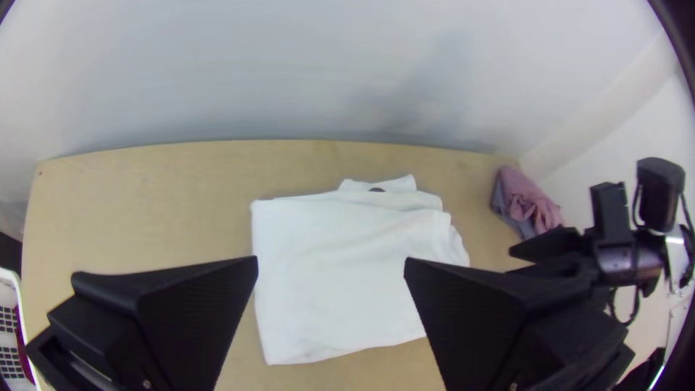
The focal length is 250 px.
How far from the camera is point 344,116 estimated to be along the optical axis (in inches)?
16.31

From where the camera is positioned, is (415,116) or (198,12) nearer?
(198,12)

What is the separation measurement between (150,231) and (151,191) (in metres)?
0.060

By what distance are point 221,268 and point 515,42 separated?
50.7 centimetres

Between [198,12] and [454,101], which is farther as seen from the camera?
[454,101]

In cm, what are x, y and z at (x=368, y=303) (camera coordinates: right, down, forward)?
(5.3, 14.1, 31.7)

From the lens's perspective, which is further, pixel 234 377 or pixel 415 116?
pixel 415 116

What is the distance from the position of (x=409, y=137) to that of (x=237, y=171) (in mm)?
369

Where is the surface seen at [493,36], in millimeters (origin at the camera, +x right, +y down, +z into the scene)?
(262, -262, 271)

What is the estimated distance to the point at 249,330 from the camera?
0.265 m

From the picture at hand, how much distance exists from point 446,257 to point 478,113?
349 mm

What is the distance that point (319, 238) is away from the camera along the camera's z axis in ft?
1.083

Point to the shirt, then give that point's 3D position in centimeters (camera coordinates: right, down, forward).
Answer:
[340, 275], at (1.4, 10.0, 32.2)

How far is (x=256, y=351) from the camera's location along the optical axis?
0.257 meters

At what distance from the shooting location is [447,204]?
0.434 meters

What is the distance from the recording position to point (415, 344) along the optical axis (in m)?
0.313

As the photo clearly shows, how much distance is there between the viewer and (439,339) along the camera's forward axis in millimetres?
73

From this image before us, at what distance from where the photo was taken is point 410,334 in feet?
1.032
